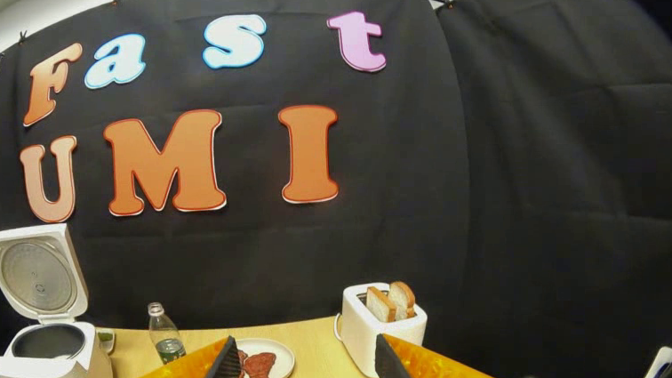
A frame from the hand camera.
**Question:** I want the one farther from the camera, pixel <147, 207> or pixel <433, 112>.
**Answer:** pixel <433, 112>

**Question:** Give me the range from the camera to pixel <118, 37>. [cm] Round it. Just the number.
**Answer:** 61

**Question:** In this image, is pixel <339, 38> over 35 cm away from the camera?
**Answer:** yes

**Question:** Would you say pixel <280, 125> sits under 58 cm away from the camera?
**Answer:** no

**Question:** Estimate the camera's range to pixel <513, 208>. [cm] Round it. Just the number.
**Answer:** 75

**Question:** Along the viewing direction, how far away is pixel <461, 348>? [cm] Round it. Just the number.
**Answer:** 82

